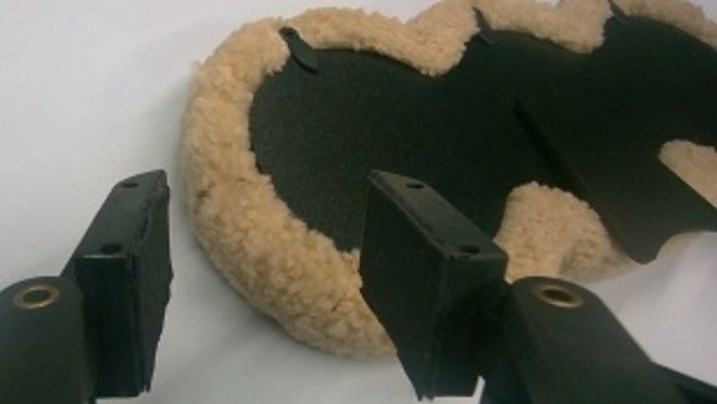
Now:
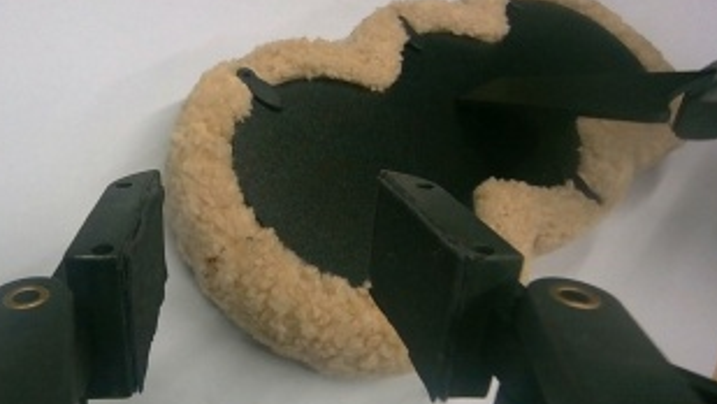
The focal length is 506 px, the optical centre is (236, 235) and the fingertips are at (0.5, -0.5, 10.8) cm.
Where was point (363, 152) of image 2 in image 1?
[393, 129]
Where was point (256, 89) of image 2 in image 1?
[295, 49]
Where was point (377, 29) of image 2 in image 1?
[443, 14]
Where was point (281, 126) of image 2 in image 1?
[312, 88]
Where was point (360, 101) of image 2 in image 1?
[406, 80]
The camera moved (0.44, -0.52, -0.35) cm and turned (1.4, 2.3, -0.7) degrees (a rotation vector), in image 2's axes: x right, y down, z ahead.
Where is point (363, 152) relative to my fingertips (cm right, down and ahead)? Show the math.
Same point in image 1: (393, 129)
Lens distortion: small
With the camera's turn undone = (393, 129) rotated by (-1.4, -2.3, 0.7) degrees = (371, 145)
Disparity in x = 371 − 363 = 8 px, too small to triangulate
Depth by eye ≈ 18.2 cm
Right of the camera = (x − centre x) × depth ÷ focal length = (363 − 236) × 18.2 ÷ 506 = 4.6 cm
Down from the camera = (y − centre y) × depth ÷ focal length = (152 − 235) × 18.2 ÷ 506 = -3.0 cm
From the fingertips = (right, down, depth) − fingertips = (4.6, -3.0, 18.2) − (0.5, -0.5, 10.8) = (4.1, -2.5, 7.4) cm
Between the fingers? no
